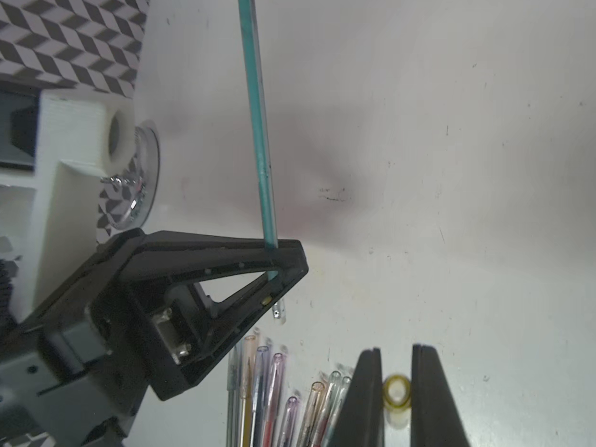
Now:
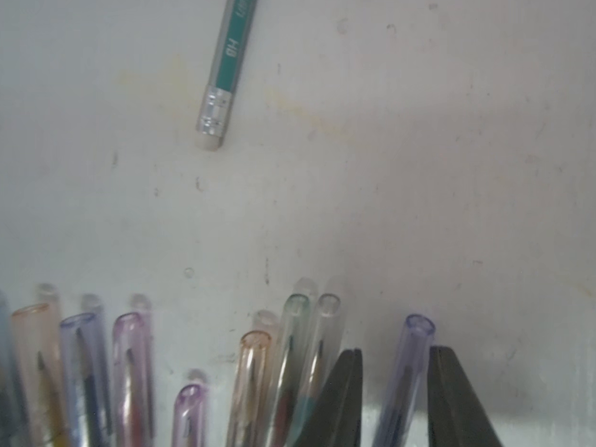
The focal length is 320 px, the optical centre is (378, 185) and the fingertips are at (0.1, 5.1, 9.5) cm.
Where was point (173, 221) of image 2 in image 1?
[300, 317]
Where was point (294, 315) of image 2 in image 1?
[333, 381]
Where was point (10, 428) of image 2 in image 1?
[235, 386]
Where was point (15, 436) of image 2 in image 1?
[235, 390]
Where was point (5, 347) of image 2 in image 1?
[240, 350]
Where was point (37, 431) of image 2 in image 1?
[242, 392]
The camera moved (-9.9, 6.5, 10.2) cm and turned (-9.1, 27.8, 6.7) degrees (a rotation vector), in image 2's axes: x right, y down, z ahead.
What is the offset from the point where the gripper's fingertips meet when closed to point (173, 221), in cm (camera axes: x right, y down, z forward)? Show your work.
Same point in image 1: (300, 317)
Lens distortion: small, but non-square pixels can throw off triangulation
Estimated depth ≈ 11.5 cm
Right of the camera = (x - centre x) · depth / focal length = (173 - 378) · 11.5 / 320 = -7.4 cm
Down from the camera = (y - centre y) · depth / focal length = (221 - 185) · 11.5 / 320 = 1.3 cm
From the fingertips = (right, down, depth) - fingertips = (-7.4, 1.3, 11.5) - (0.1, 5.1, 9.5) = (-7.5, -3.8, 2.0) cm
Between the fingers? no
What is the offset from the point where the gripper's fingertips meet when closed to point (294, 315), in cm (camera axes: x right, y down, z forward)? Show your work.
Same point in image 1: (333, 381)
Lens distortion: small
Corrected for the turn = (333, 381) rotated by (9.1, -27.8, -6.7) degrees = (186, 358)
Disparity in x = 186 - 294 = -108 px
Pixels from centre = 186 - 378 = -192 px
Depth = (focal length · move right - pixels from centre · move ahead) / disparity = (320 · (-9.9) - (-192) · 10.2) / (-108) = (-3168 - (-1958.4)) / (-108) = -1209.6 / (-108) = 11.2 cm
Right of the camera ≈ -3.0 cm
Down from the camera ≈ 4.2 cm
From the fingertips = (right, down, depth) - fingertips = (-3.0, 4.2, 11.2) - (0.1, 5.1, 9.5) = (-3.1, -0.9, 1.7) cm
Between the fingers? no
